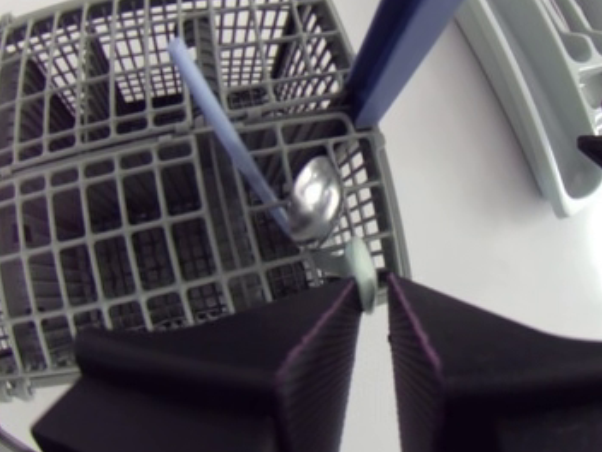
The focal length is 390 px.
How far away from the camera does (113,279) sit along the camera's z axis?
8.87 inches

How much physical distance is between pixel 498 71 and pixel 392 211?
0.755ft

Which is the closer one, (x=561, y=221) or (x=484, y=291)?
(x=484, y=291)

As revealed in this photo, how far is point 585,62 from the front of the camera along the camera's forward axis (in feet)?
0.925

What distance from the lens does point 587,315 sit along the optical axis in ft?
0.949

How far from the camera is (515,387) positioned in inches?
1.37

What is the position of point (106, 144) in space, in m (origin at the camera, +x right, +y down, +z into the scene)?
(-0.071, -0.026, 0.126)

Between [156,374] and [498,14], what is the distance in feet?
1.380

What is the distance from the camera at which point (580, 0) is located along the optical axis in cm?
35.4

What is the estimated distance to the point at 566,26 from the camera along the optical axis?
0.341m

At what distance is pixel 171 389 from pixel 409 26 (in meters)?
0.085

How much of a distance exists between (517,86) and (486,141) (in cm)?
5.5

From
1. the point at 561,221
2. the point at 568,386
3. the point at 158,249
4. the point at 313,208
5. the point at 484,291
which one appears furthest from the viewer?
the point at 561,221

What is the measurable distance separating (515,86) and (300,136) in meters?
0.222

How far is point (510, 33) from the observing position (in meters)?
0.315

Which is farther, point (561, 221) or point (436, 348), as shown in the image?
point (561, 221)

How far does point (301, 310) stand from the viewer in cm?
7.5

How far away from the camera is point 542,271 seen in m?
0.286

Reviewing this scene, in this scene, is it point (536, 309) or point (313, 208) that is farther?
point (536, 309)

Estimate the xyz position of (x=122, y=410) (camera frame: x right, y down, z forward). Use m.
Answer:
(-0.024, 0.023, 0.042)

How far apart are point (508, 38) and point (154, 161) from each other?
359mm

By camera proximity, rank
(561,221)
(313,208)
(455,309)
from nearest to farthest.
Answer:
(455,309)
(313,208)
(561,221)

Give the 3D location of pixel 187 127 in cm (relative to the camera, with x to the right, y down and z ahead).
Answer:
(-4.1, -3.3, 12.8)
